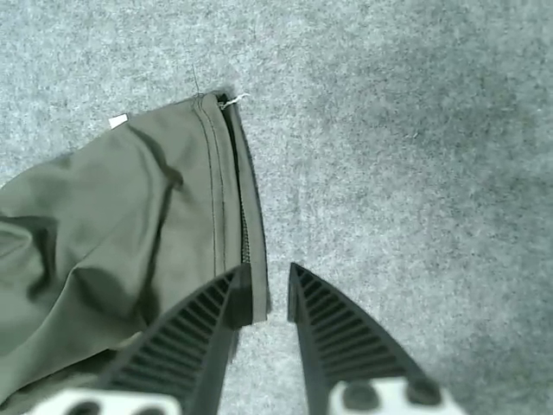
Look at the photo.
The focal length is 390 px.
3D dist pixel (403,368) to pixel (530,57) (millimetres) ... 230
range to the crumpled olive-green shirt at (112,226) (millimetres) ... 268
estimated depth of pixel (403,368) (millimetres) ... 85
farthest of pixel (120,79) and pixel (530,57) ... pixel (120,79)
